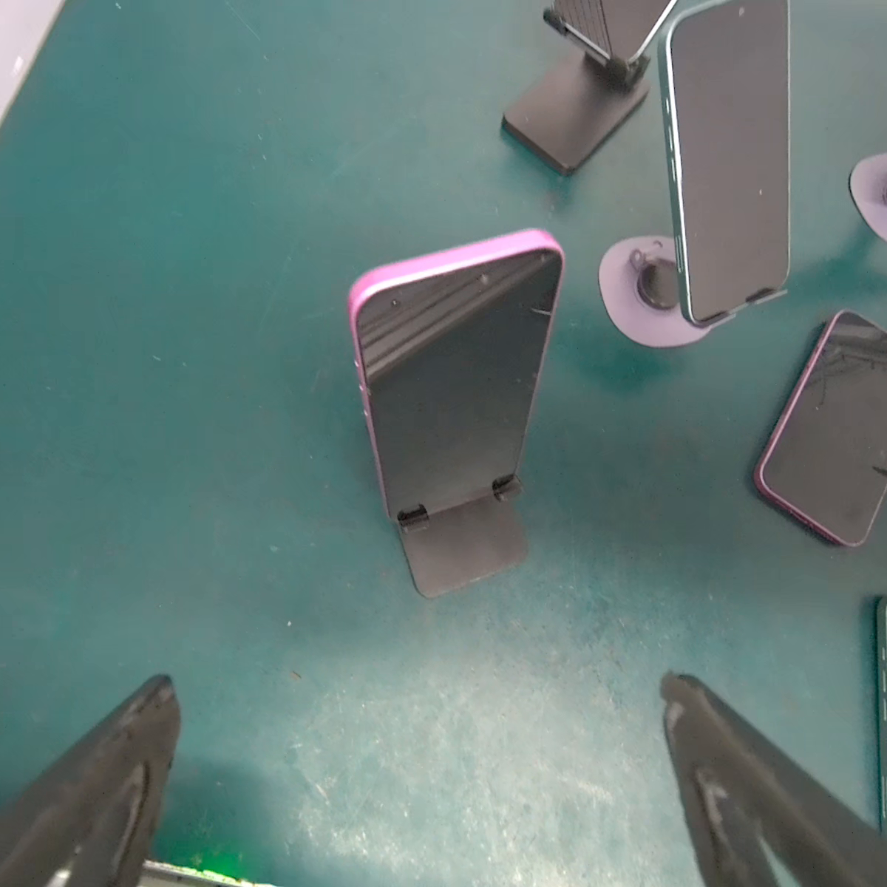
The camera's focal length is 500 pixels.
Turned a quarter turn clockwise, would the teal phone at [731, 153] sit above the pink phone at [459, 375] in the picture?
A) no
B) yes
A
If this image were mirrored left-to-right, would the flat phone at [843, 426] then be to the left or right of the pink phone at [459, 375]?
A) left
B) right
A
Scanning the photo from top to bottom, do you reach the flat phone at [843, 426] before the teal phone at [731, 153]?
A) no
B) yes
A
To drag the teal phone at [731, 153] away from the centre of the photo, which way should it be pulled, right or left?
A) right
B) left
A
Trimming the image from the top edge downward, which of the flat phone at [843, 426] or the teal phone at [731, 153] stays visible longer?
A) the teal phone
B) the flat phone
B
